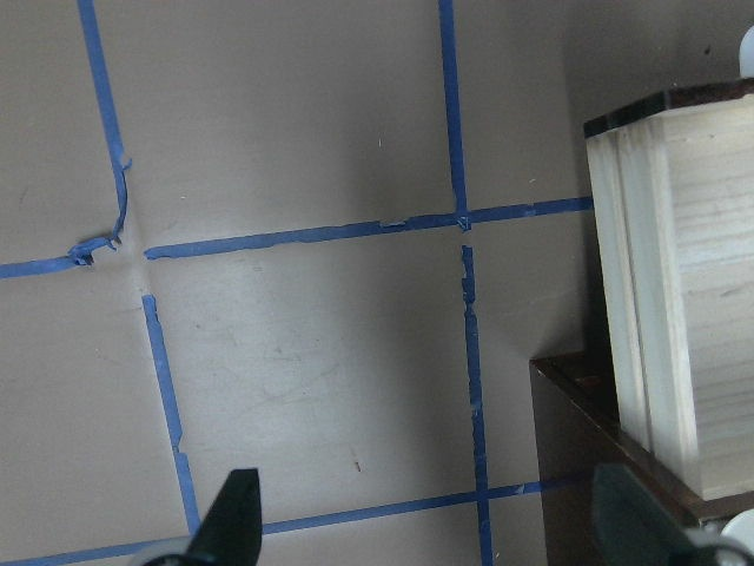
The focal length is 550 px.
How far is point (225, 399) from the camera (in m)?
0.427
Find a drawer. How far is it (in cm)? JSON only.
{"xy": [672, 295], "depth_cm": 26.9}
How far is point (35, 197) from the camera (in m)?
0.382
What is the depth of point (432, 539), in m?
0.471
